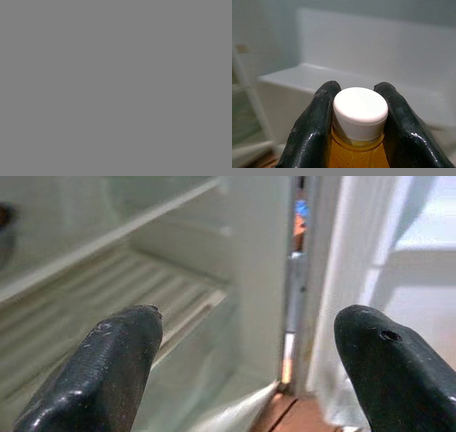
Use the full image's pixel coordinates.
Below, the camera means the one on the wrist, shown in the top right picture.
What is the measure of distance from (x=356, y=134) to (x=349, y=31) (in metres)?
0.17

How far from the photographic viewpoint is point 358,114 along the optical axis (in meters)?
0.06

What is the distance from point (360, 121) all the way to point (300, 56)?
0.22 meters

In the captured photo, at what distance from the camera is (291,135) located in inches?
2.31

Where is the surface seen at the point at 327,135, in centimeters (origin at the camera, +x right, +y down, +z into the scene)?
(-0.7, 2.2, 5.9)

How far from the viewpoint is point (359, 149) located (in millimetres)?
69

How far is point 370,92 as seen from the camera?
7.9cm

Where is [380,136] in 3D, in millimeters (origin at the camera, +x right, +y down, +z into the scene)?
(18, 27, 71)

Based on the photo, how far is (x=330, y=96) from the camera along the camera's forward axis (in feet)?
0.25

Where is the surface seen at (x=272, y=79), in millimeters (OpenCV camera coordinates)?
(-119, -5, 235)

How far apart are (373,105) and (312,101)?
0.03 metres

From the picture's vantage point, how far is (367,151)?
7.0 centimetres

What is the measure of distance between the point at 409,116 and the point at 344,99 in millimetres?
31

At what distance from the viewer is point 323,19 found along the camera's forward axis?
0.21m

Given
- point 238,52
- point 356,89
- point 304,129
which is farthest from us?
point 238,52

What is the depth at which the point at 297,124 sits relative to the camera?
62 millimetres

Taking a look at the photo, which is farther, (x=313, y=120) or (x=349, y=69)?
(x=349, y=69)

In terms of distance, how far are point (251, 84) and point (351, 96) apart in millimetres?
212

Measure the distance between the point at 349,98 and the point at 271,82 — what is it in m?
0.20

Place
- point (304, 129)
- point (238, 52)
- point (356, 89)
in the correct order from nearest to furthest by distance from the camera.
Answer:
point (304, 129) < point (356, 89) < point (238, 52)

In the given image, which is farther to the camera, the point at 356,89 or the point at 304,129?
the point at 356,89

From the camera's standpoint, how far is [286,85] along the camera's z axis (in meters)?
0.23
